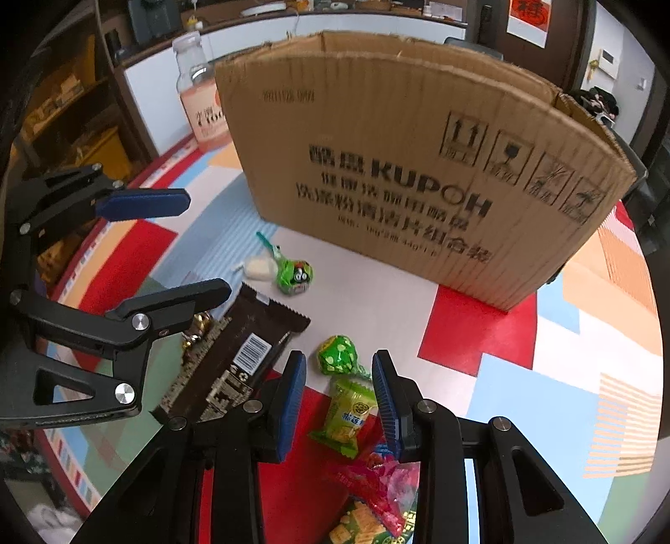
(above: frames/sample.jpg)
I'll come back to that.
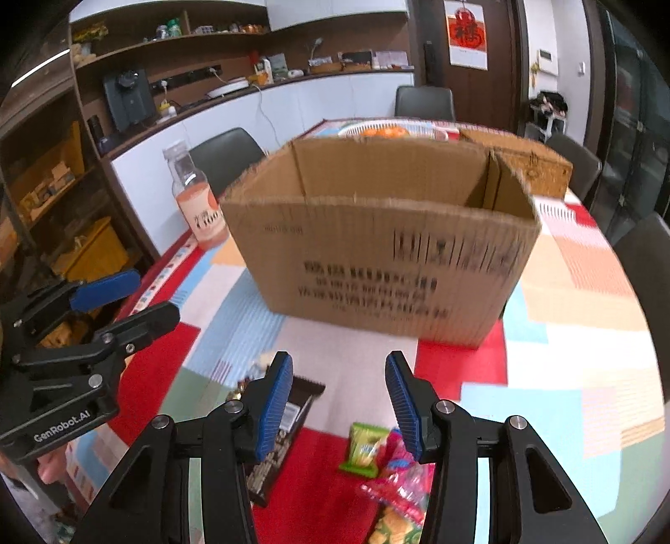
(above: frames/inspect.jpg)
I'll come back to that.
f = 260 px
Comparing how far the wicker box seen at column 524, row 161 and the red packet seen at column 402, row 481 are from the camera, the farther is the wicker box.
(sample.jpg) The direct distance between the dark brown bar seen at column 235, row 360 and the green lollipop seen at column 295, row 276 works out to 7.1 cm.
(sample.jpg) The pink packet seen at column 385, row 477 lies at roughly 10.3 cm from the camera.
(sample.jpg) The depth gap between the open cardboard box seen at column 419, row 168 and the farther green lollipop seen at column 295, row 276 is 6.4 cm.
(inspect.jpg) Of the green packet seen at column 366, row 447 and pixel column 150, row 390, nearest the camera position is the green packet seen at column 366, row 447.
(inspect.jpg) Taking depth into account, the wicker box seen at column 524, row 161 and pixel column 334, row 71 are 184.0 cm apart.
